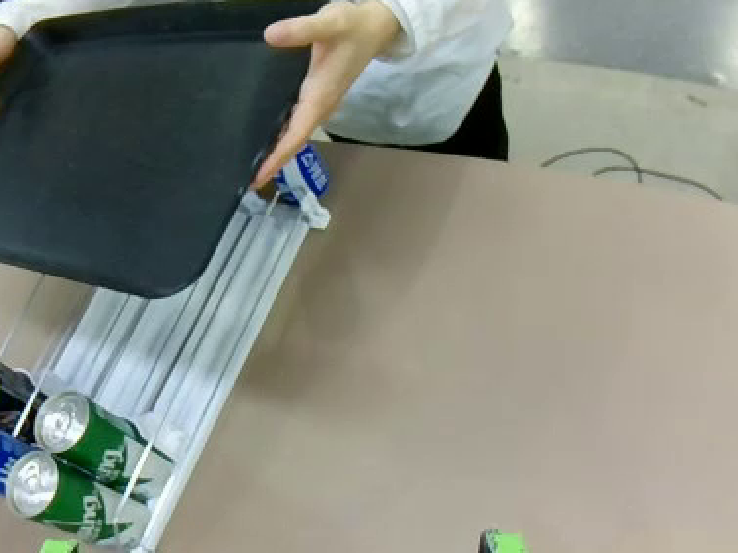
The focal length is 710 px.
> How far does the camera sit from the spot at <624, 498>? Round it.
19 inches
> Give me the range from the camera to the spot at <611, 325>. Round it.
22 inches
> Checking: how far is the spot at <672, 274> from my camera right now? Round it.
23 inches
